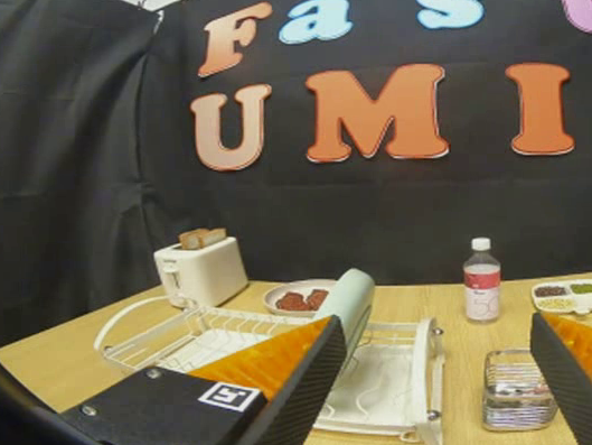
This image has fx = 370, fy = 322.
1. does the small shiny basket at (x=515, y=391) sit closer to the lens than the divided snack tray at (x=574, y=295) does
Yes
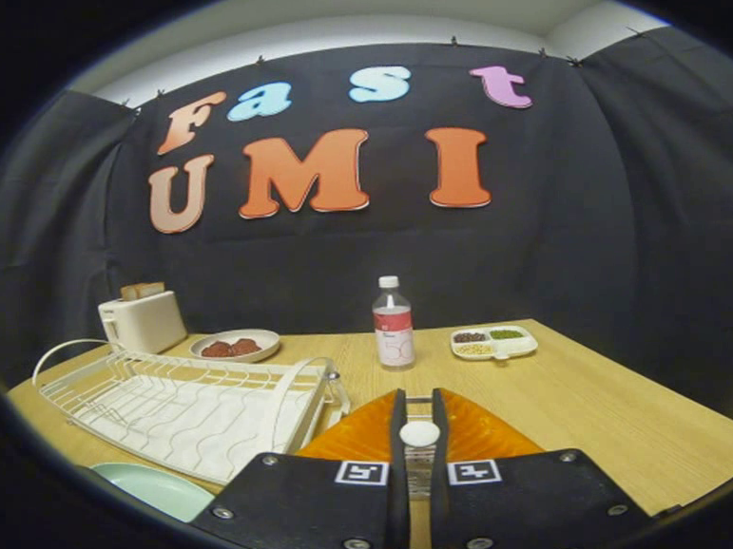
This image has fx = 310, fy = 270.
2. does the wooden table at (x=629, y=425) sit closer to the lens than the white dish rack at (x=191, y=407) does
Yes
